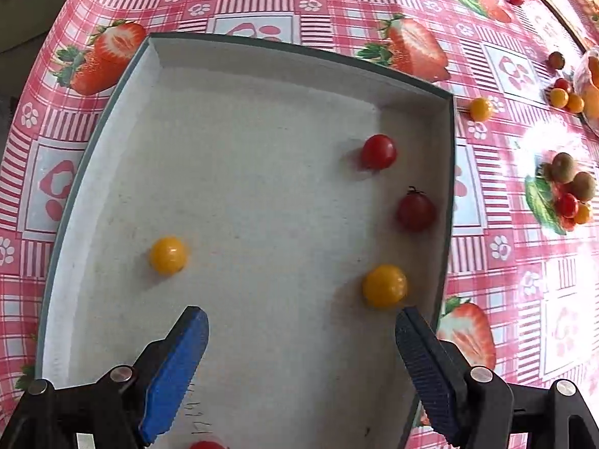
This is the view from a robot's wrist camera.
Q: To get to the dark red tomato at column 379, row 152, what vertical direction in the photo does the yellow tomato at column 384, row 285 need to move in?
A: up
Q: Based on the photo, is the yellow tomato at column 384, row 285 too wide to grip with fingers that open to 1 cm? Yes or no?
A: Yes
